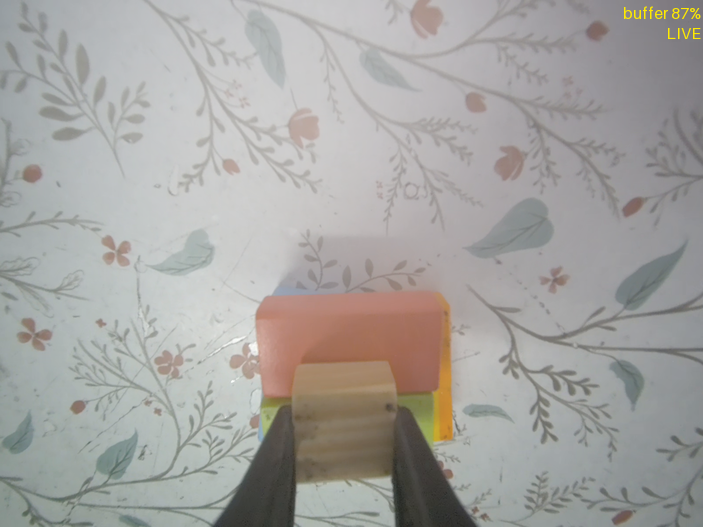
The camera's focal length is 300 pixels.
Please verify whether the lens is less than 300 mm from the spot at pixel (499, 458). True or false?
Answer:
true
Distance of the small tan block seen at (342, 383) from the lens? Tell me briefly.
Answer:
Estimated at 86 mm.
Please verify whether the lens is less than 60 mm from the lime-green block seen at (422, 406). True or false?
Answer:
false
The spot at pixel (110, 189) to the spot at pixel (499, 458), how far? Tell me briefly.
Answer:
About 204 mm.
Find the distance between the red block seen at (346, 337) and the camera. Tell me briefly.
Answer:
The red block seen at (346, 337) sits about 95 mm away.
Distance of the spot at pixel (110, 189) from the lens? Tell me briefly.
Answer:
Roughly 110 mm.
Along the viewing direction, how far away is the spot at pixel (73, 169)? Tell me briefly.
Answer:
Its depth is about 108 mm.
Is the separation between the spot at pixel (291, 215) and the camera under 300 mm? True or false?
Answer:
true
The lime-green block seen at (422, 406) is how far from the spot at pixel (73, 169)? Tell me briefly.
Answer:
Somewhere around 152 mm.
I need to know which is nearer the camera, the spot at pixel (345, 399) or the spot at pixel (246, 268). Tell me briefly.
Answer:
The spot at pixel (345, 399) is closer.
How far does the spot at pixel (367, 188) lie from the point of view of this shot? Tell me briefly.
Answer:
Close to 112 mm.
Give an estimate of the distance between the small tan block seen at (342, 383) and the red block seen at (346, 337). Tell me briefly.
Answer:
Around 14 mm, point to point.
